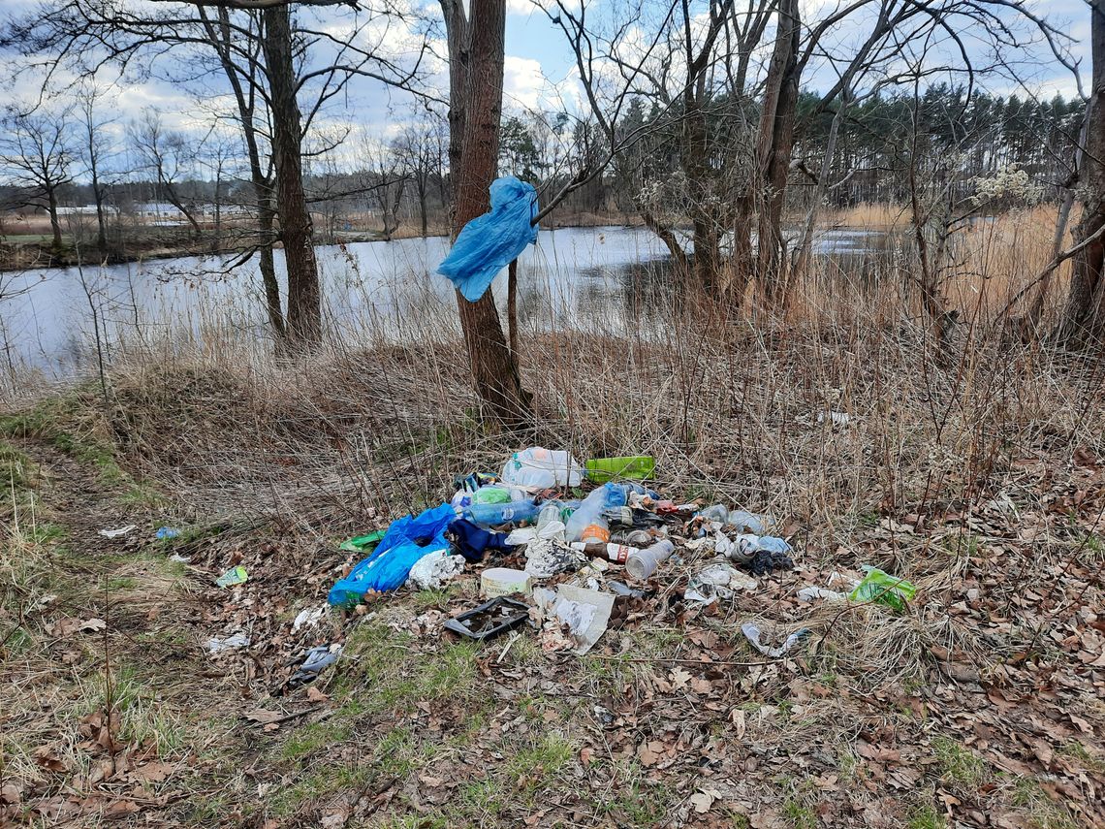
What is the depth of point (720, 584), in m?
2.855
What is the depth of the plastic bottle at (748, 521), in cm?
332.2
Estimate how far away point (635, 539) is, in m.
3.217
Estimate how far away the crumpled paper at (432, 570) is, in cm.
314.1
